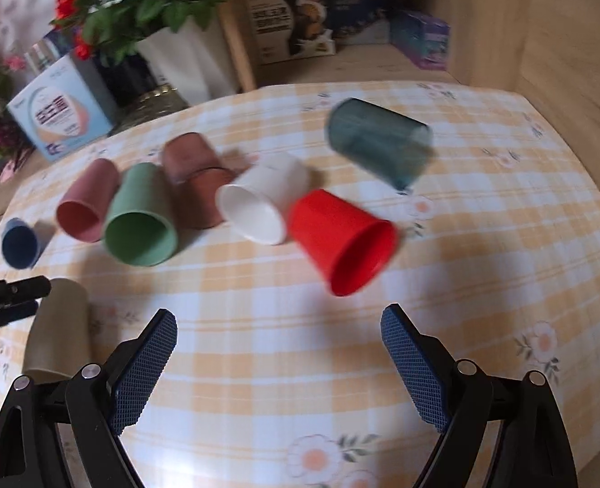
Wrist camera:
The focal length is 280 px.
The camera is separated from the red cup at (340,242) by 6.9 in.
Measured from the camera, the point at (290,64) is 20.8 in away.
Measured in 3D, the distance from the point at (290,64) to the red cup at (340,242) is 20.9 in.
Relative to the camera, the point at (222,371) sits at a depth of 7.6 in.
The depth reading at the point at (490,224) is 9.1 in.
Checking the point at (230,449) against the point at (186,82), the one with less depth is the point at (230,449).
